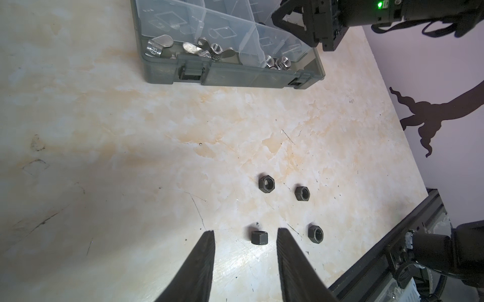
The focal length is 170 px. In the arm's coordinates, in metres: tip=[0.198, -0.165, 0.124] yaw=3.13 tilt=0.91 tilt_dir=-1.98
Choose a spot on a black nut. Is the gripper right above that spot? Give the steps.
Black nut: pixel (266, 180)
Where the gripper would land: (196, 226)
Error right in the picture ≈ 0.095 m
Error up in the picture ≈ 0.054 m
Picture right, in the arm's axes = (cos(yaw), sin(yaw)) = (cos(3.13), sin(3.13)) = (-1.000, 0.012)
Picture up, in the arm's axes = (-sin(yaw), cos(yaw)) = (-0.012, -1.000)
Move = error right × picture right + error up × picture up = 0.095 × (-1.000, 0.012) + 0.054 × (-0.012, -1.000) = (-0.096, -0.053) m
Target = tip + move = (0.198, -0.165) + (-0.096, -0.053) = (0.102, -0.218) m
Length of the move = √((-0.096)² + (-0.053)²) = 0.110 m
Lined up (within 0.02 m)? 0.110 ≥ 0.02, so no
